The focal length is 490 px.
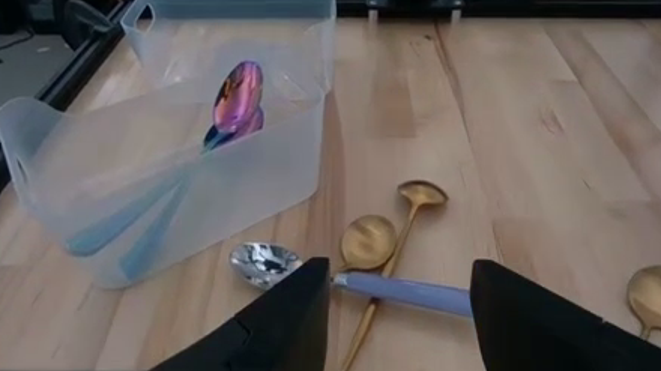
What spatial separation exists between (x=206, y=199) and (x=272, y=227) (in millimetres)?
54

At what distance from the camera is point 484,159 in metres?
0.414

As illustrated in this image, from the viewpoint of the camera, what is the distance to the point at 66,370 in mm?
284

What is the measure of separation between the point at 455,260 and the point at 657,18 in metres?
0.538

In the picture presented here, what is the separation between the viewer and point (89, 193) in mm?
390

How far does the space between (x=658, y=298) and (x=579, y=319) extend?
0.895ft

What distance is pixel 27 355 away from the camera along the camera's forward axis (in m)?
0.293

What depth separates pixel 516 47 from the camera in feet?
1.884

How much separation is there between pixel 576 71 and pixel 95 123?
1.638 feet

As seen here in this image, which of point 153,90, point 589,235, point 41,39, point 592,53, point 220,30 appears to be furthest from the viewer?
point 41,39

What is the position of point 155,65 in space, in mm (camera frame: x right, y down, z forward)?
(-193, -133, 558)

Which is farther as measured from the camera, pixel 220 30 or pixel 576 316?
pixel 220 30

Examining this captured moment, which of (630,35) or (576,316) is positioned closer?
(576,316)

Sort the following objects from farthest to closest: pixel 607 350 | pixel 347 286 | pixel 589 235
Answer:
pixel 589 235 > pixel 347 286 > pixel 607 350

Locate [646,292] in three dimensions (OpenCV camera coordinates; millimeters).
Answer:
(199, 67, 288)

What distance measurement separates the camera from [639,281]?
29.3cm

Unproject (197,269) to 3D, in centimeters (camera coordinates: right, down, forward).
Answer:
(-9.0, 5.7, 33.6)

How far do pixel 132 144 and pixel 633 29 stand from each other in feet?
2.012

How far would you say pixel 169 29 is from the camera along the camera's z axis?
63.1 cm

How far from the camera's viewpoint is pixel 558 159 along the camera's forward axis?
411 mm

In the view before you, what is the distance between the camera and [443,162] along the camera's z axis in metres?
0.415

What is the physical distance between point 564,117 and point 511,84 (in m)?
0.072

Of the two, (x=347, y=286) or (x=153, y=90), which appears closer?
(x=347, y=286)
